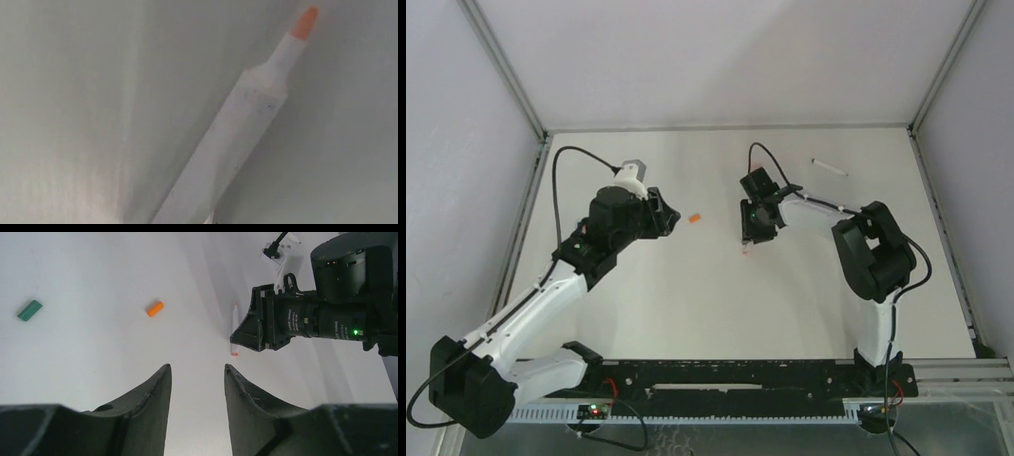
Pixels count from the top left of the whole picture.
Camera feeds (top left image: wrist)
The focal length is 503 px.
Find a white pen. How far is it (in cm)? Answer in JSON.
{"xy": [215, 161], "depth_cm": 14.2}
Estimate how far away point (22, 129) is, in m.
0.15
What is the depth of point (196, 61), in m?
0.13
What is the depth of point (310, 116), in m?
0.13
